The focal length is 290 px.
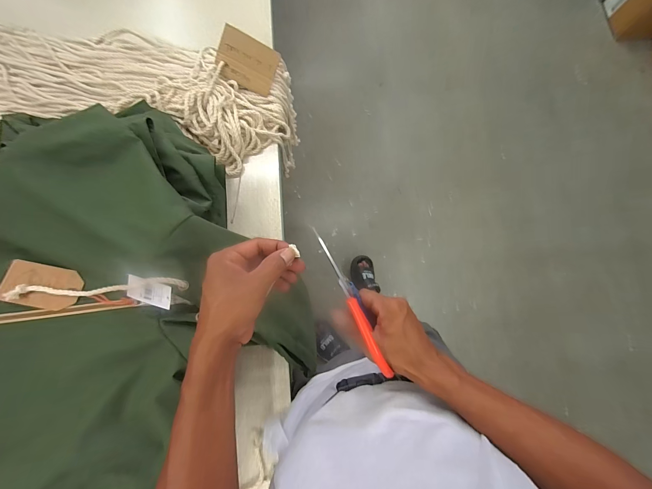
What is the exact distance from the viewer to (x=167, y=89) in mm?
570

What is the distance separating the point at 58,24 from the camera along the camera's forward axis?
706mm

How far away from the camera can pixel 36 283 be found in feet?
1.331

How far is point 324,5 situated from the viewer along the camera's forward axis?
1368 mm

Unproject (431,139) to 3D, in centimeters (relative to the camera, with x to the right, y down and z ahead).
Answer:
(52.0, -51.5, 142.8)

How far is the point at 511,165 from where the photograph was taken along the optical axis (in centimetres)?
145.9

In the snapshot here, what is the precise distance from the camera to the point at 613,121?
1.499 meters

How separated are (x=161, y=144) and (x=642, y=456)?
2.032m

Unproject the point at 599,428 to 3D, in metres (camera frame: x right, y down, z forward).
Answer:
(1.160, 0.782, 1.235)

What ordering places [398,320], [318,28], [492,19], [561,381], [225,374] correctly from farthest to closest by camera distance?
[492,19]
[318,28]
[561,381]
[398,320]
[225,374]

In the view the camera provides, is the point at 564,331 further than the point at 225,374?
Yes

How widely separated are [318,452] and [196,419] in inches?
4.55

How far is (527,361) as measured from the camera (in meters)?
1.302

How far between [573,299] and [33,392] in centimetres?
181.4

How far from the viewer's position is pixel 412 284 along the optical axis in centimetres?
131.0

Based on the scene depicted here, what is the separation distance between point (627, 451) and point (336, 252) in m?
1.479

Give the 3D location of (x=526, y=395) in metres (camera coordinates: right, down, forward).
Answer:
(0.868, 0.655, 1.261)

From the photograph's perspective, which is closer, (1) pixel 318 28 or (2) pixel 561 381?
(2) pixel 561 381

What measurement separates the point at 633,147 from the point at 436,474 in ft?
6.781

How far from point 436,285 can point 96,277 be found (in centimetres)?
124.0

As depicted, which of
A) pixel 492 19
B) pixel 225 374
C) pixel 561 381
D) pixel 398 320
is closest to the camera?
pixel 225 374

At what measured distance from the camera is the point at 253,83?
0.581m

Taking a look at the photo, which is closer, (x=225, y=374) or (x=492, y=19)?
(x=225, y=374)
